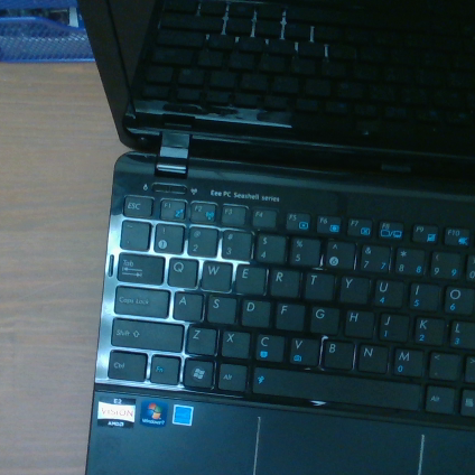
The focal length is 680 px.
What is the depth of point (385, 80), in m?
0.325
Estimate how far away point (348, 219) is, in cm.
31.4
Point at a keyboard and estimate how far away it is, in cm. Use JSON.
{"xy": [374, 300], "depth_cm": 30.9}
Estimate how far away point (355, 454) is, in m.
0.300
